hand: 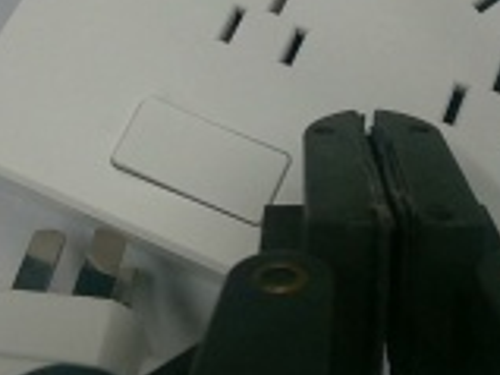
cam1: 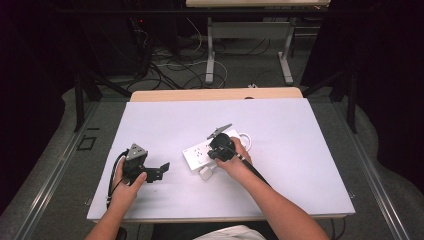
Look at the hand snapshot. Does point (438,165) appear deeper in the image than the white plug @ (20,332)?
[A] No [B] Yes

[A]

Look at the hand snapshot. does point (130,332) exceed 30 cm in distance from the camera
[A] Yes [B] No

[B]

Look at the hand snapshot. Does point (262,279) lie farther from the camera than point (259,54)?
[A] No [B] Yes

[A]

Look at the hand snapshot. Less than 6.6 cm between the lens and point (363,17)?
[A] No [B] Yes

[A]

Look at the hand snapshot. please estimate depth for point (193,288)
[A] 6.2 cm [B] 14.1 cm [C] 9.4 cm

[B]

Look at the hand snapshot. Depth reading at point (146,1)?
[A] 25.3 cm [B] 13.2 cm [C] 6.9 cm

[B]

